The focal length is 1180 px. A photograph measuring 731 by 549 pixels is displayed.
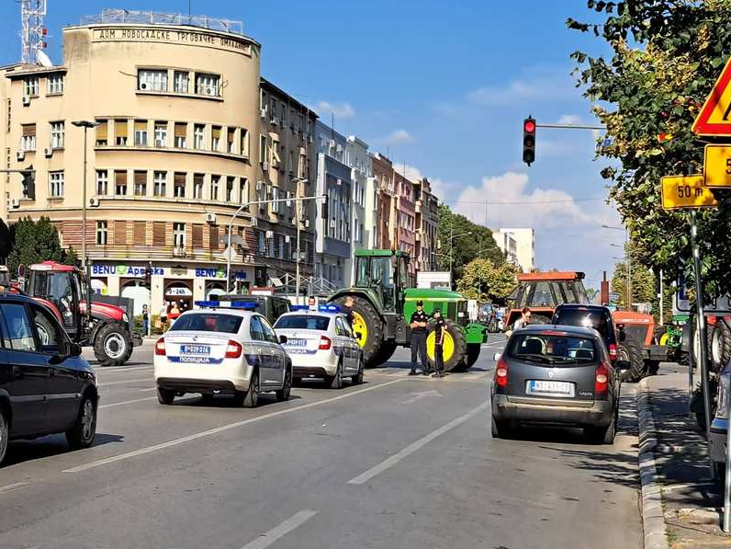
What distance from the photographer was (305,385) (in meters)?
27.6

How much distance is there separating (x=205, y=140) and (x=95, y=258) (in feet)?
32.0

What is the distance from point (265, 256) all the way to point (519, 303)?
3722 centimetres

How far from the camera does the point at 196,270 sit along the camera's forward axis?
70.4 metres

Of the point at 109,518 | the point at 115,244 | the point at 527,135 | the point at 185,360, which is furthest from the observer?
the point at 115,244

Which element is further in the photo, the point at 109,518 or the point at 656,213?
the point at 656,213

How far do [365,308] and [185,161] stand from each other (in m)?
38.5

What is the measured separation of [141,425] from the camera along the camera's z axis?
16.7 m

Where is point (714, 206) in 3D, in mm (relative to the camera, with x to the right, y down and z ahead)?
(3218, -626, 10900)

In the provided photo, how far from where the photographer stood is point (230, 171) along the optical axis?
72641 mm

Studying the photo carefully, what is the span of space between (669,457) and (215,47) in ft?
199

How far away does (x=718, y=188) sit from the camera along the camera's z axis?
30.2 feet

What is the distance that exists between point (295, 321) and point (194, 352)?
22.6 feet

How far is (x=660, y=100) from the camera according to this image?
10.9 metres

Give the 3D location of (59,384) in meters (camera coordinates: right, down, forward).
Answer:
(-3.38, 1.22, 13.03)

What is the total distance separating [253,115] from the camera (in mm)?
74146

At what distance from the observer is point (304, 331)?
85.0ft

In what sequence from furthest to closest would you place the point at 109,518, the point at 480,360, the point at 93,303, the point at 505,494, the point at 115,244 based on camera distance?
the point at 115,244, the point at 480,360, the point at 93,303, the point at 505,494, the point at 109,518

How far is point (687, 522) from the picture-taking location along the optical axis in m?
9.33

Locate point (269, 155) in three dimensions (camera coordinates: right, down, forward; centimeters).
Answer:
(-629, -776, 7740)

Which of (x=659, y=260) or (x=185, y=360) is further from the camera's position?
(x=185, y=360)

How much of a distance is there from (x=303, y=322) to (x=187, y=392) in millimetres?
6479

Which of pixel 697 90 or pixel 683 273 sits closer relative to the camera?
pixel 697 90
